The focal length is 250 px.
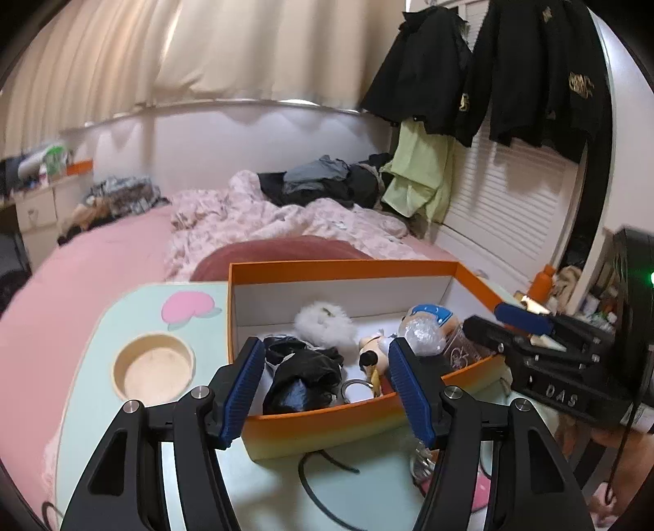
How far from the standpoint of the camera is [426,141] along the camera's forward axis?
3.024 ft

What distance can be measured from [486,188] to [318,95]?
3.150 ft

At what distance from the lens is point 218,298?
245 millimetres

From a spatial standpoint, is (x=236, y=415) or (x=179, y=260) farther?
(x=179, y=260)

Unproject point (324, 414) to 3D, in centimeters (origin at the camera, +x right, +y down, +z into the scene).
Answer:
(-0.1, 5.9, 9.9)

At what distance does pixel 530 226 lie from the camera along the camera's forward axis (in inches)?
25.57

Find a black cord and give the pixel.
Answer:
(304,483)

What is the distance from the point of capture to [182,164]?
3.583 ft

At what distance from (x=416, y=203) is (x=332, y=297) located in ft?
3.228

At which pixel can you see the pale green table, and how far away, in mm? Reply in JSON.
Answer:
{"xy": [122, 326], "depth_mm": 182}

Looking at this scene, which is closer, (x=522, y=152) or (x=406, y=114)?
(x=522, y=152)

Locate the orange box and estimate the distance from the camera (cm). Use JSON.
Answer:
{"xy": [351, 425], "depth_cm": 11.6}

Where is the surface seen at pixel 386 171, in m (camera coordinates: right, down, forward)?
(0.297, -0.532, 1.150)

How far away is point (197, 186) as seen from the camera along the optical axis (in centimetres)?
118.0

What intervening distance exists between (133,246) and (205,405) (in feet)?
3.153

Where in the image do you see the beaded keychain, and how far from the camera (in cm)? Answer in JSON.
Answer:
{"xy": [423, 463], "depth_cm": 12.6}

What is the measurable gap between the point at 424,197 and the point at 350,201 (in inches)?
13.24

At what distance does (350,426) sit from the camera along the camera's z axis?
11.7 cm

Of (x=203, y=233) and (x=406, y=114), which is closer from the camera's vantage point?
(x=203, y=233)

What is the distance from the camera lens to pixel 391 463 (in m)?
0.129

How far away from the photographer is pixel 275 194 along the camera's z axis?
1014mm
